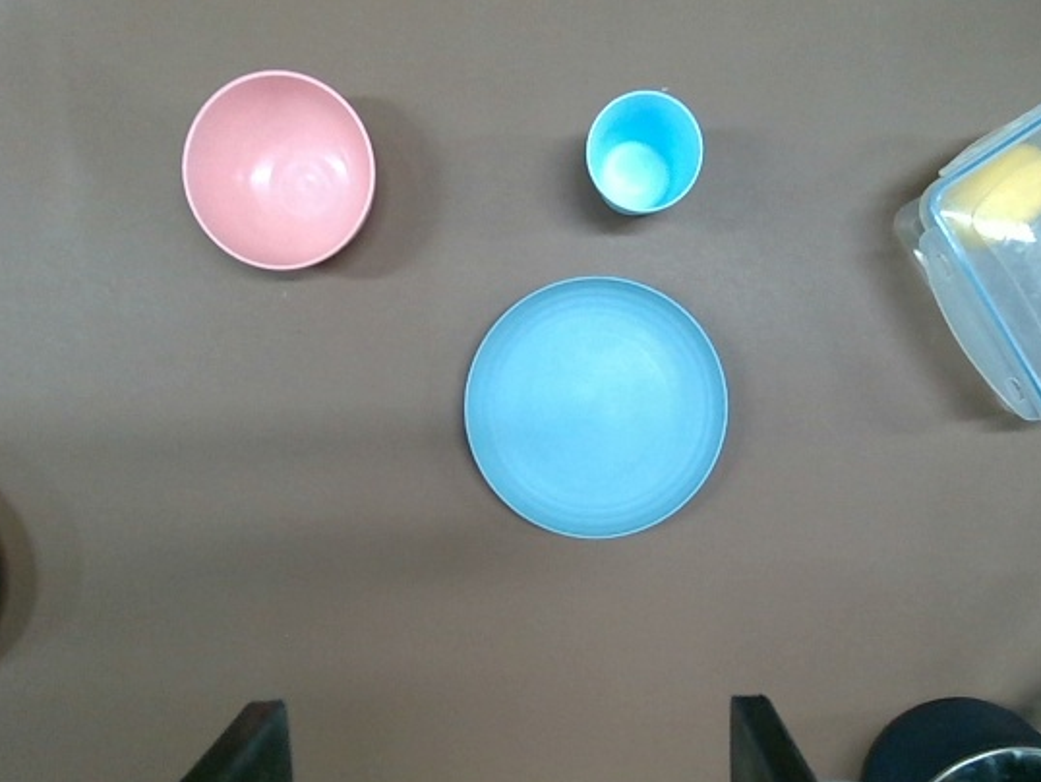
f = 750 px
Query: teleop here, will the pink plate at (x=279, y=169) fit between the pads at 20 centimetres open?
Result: Yes.
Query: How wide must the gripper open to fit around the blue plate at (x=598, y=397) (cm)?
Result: roughly 20.2 centimetres
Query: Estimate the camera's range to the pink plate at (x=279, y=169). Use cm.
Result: I'd estimate 55.7 centimetres.
